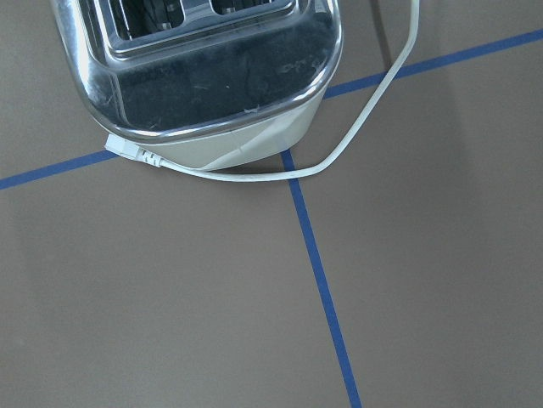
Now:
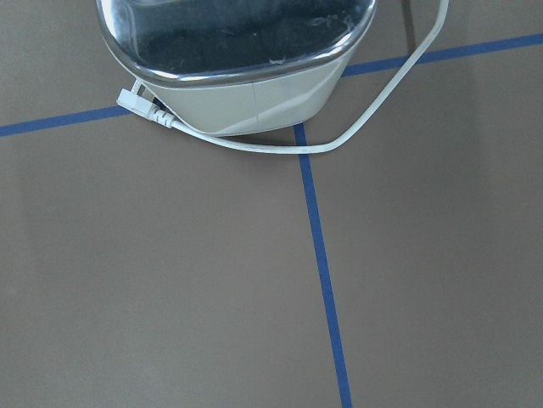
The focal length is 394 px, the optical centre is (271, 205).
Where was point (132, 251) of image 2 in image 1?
[134, 290]
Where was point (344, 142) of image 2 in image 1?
[332, 162]
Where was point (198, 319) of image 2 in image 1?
[206, 351]
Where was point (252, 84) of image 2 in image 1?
[230, 132]
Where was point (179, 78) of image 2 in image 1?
[159, 135]
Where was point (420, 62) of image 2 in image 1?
[398, 77]
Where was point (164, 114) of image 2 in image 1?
[152, 155]
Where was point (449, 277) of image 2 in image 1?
[448, 285]
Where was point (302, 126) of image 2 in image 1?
[289, 151]
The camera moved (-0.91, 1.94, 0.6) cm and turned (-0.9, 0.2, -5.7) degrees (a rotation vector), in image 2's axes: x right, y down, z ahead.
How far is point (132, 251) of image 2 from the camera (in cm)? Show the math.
Match in image 1: (134, 290)
Lens distortion: small
Corrected for the turn = (134, 290) rotated by (0.9, -0.2, 5.7) degrees = (125, 270)
Disparity in y = 270 - 251 = 19 px
Pixels from centre = 270 - 205 = 65 px
Depth = (focal length × move down - pixels from centre × move ahead) / disparity = (394 × 1.94 - 65 × 0.6) / 19 = (764.36 - 39) / 19 = 725.36 / 19 = 38.2 cm
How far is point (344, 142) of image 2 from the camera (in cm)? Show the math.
Match in image 1: (332, 162)
Lens distortion: small
Corrected for the turn = (332, 162) rotated by (0.9, -0.2, 5.7) degrees = (335, 162)
Disparity in y = 162 - 142 = 20 px
Pixels from centre = 162 - 205 = -43 px
Depth = (focal length × move down - pixels from centre × move ahead) / disparity = (394 × 1.94 - (-43) × 0.6) / 20 = (764.36 - (-25.8)) / 20 = 790.16 / 20 = 39.5 cm
